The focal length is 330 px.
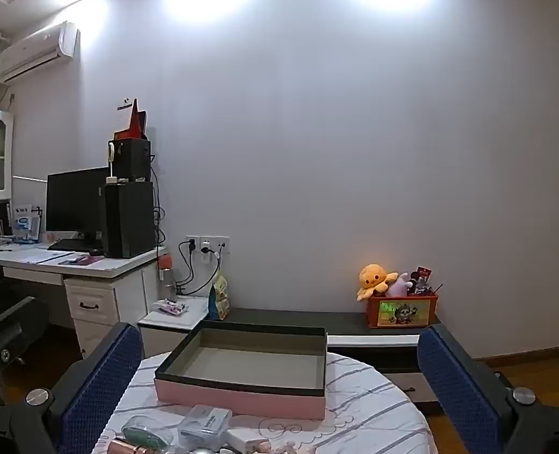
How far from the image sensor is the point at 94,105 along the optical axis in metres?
1.757

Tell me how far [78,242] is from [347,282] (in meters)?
1.561

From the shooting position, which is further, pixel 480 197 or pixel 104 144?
pixel 104 144

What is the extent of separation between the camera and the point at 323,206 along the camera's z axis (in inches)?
64.02

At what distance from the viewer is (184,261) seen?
1745 millimetres

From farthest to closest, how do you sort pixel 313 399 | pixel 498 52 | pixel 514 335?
1. pixel 514 335
2. pixel 498 52
3. pixel 313 399

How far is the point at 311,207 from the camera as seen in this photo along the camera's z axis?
5.361 feet

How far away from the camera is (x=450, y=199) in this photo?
5.032 feet

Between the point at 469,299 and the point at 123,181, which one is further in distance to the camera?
the point at 469,299

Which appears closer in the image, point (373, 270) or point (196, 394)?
point (196, 394)

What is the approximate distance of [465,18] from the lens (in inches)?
55.58

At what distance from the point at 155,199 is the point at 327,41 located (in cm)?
126.5

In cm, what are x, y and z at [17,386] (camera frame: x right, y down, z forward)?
(-147.9, 89.6, 126.3)

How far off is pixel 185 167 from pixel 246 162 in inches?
13.20

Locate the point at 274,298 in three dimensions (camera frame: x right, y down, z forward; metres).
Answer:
(-0.024, 0.373, 1.708)

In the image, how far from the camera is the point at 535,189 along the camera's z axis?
4.752ft

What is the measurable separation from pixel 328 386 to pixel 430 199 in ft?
4.242

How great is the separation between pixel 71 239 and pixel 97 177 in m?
0.492

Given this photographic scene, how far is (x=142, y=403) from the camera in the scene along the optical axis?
457 mm

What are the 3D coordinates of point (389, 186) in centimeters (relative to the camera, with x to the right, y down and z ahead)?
(54.4, -20.3, 157.4)

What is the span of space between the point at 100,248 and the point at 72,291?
364mm

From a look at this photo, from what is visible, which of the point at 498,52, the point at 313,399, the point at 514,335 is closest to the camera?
the point at 313,399

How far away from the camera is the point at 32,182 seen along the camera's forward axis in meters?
1.889
